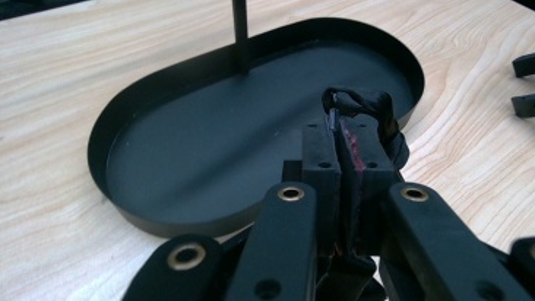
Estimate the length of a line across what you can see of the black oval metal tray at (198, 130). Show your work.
Physical size ≈ 29.8 cm
Edge pixels: (107, 195), (404, 47)
Size in pixels = √((404 - 107)² + (195 - 47)²) = 332 px
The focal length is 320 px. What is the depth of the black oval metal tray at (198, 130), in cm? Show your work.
Distance from the camera = focal length · physical size / size in pixels = 320 · 29.8 / 332 = 28.7 cm
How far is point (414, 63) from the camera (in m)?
0.318
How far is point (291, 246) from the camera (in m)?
0.056
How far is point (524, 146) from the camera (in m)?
0.294
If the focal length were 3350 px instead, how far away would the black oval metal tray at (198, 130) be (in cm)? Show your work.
Distance from the camera = focal length · physical size / size in pixels = 3350 · 29.8 / 332 = 300.7 cm
